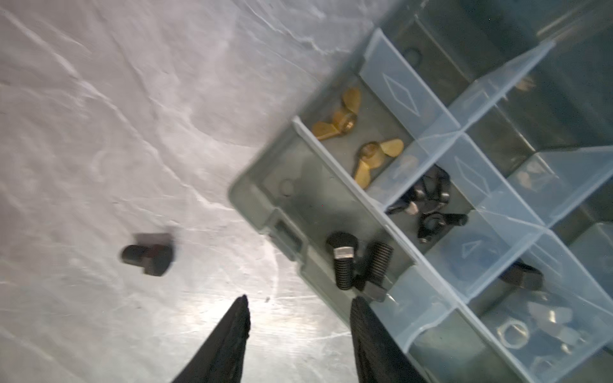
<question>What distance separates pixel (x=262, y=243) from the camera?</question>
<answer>19.5 centimetres.</answer>
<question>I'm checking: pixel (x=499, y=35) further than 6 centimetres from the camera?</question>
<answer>Yes.</answer>
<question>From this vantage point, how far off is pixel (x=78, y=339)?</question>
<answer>21.6 centimetres.</answer>
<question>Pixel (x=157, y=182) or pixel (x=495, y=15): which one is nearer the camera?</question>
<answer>Pixel (x=495, y=15).</answer>
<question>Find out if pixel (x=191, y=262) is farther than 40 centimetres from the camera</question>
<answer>No.</answer>
